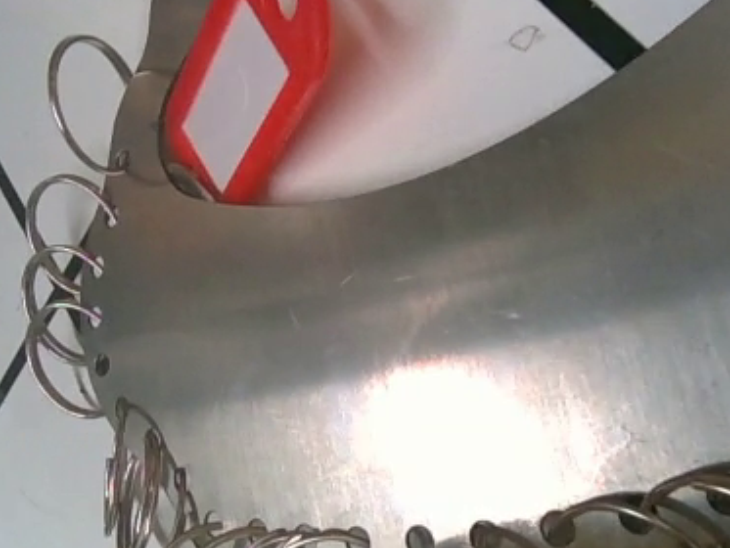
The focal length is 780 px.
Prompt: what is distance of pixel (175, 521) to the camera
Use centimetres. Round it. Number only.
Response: 13

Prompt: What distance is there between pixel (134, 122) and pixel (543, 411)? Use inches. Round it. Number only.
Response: 4

